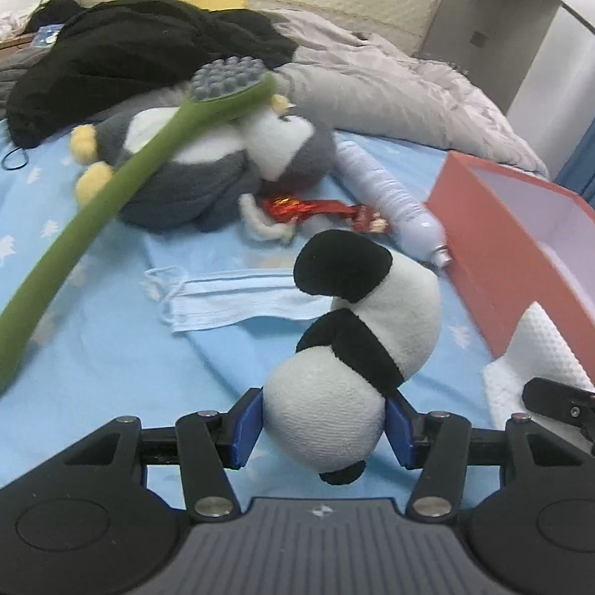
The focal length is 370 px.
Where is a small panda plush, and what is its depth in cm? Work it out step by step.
Pixel: (378, 333)
Endpoints: (283, 451), (393, 252)
Size in the image = sqrt((393 - 283)**2 + (451 - 252)**2) = 227 px
Real size ~ 8.8 cm
Distance from the camera = focal length * real size / size in the image = 370 * 8.8 / 227 = 14.3 cm
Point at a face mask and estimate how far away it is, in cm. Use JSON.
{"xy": [213, 300], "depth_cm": 31.4}
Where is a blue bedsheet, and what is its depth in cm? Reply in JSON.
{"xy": [103, 358], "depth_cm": 25.2}
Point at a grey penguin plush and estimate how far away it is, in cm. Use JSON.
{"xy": [274, 150], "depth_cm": 38.4}
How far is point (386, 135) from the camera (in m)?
0.673
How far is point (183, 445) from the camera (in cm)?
8.4
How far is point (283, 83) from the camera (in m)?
0.555
